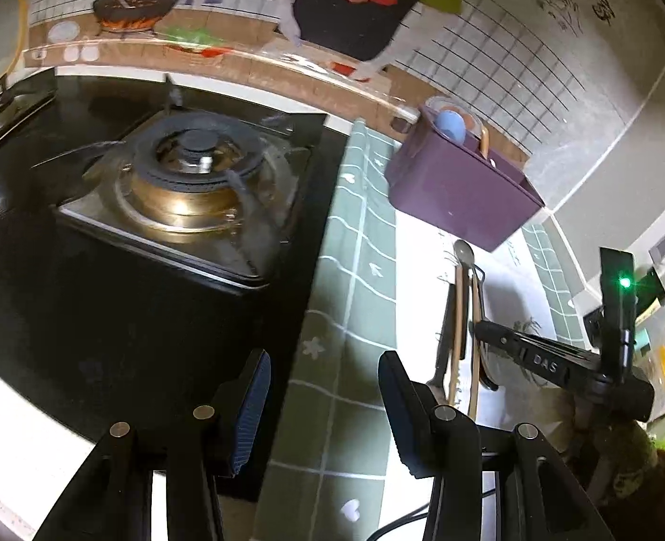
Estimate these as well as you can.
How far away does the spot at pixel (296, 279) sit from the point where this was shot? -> Around 211 mm.
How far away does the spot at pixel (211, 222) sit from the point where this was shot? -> Around 207 mm.
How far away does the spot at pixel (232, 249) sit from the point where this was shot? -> Around 200 mm.
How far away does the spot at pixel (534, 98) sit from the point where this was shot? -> Around 340 mm.
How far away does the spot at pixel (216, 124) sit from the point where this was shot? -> Around 239 mm.
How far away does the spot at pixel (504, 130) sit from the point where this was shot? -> Around 404 mm.
